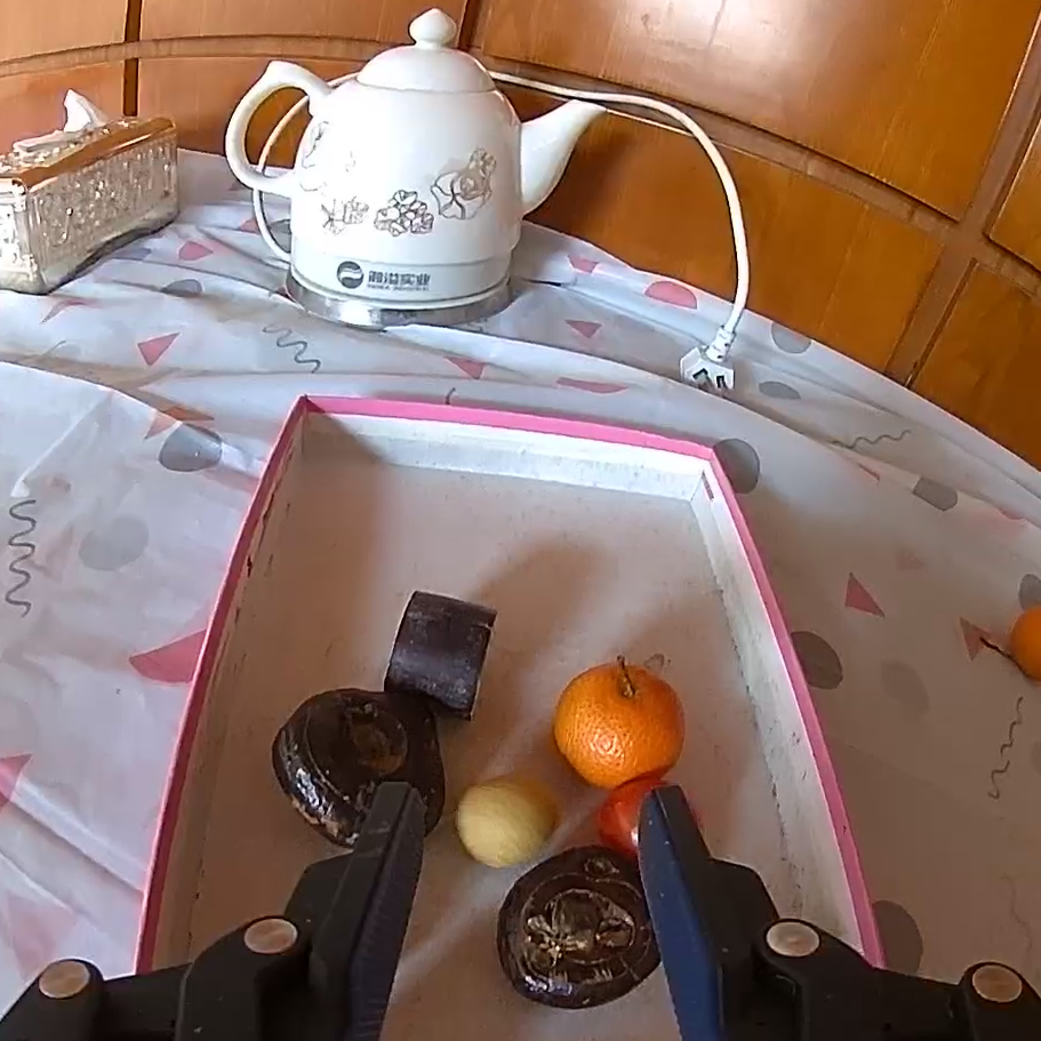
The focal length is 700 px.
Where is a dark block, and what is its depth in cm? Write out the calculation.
Location: (442, 646)
Edges: (427, 698), (454, 599)
Size in the image = √((454 - 427)² + (698 - 599)²) = 103 px
True size ≈ 2.9 cm
Depth = focal length × true size / size in the image = 700 × 2.9 / 103 = 19.7 cm
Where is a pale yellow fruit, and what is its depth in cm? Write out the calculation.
Location: (504, 823)
Edges: (458, 836), (559, 808)
Size in the image = √((559 - 458)² + (836 - 808)²) = 105 px
True size ≈ 2.8 cm
Depth = focal length × true size / size in the image = 700 × 2.8 / 105 = 18.7 cm
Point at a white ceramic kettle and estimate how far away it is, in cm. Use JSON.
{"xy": [408, 176], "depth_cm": 32.0}
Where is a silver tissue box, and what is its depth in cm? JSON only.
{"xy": [65, 203], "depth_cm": 34.7}
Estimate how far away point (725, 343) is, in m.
0.370
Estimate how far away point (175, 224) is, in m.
0.455
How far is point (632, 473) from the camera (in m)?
0.306
